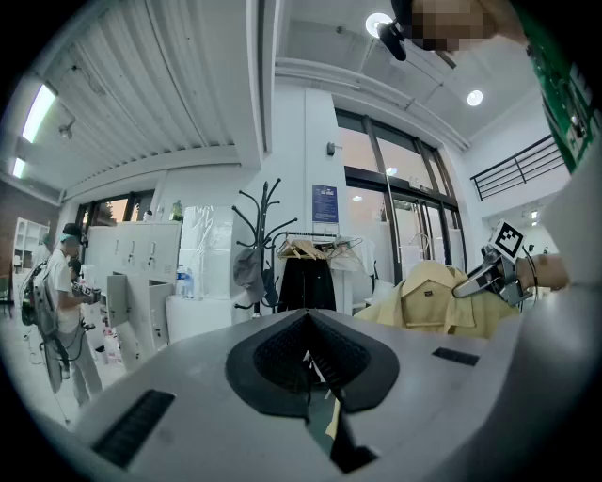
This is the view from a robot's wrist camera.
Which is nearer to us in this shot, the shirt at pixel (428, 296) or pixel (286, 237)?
The shirt at pixel (428, 296)
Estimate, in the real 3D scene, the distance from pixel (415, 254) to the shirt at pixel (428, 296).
Approximately 2.42 m
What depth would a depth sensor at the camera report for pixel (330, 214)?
Approximately 1.54 m
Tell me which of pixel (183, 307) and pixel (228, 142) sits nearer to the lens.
Pixel (183, 307)
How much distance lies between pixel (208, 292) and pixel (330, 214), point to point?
Approximately 1.35 m
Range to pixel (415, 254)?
Approximately 2.05 m
